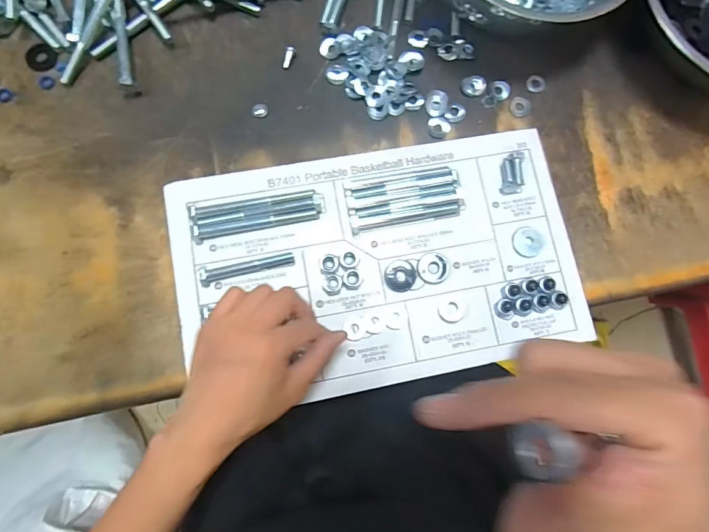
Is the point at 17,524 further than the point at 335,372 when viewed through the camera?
Yes

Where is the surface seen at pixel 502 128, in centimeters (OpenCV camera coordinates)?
(15.7, -14.5, 41.3)

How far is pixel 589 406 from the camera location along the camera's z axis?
0.123 meters

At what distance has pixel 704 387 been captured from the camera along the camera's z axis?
93.7 centimetres

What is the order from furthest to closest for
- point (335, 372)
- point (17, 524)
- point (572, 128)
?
point (17, 524), point (572, 128), point (335, 372)

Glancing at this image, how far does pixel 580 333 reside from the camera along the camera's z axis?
369 mm

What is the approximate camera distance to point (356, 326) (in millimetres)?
377

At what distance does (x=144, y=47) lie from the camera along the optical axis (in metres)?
0.436

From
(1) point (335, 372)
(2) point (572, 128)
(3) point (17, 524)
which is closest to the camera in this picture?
(1) point (335, 372)

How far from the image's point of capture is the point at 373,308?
15.08 inches

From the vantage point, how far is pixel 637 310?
1137 mm

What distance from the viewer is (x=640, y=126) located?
0.407 metres

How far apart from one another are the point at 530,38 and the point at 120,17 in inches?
16.76

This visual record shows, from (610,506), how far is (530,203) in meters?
0.313

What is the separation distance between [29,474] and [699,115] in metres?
1.370

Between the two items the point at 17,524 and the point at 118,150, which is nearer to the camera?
the point at 118,150

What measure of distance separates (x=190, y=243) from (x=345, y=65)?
239 millimetres

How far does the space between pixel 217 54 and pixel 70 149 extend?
173 millimetres

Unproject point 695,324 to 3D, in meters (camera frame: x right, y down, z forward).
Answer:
(0.873, 0.149, 0.961)

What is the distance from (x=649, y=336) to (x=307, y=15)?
126.5 cm

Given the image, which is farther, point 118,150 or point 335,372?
point 118,150

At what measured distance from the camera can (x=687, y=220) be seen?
1.275ft

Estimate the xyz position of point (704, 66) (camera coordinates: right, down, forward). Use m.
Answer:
(0.325, -0.185, 0.347)
